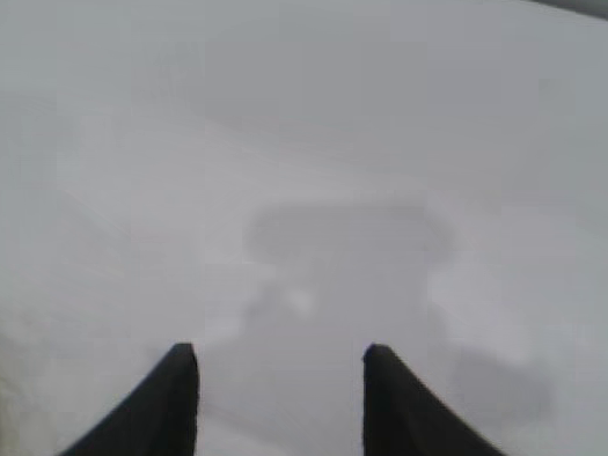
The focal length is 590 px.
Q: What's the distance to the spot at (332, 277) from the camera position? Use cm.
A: 28 centimetres.
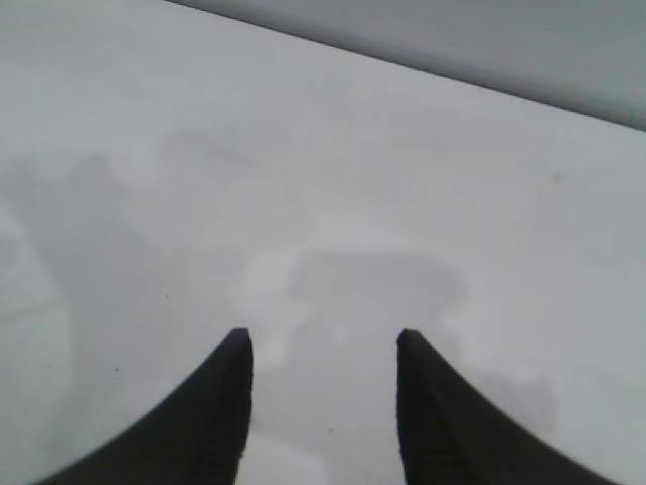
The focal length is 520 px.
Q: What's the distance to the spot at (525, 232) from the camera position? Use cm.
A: 29 centimetres.
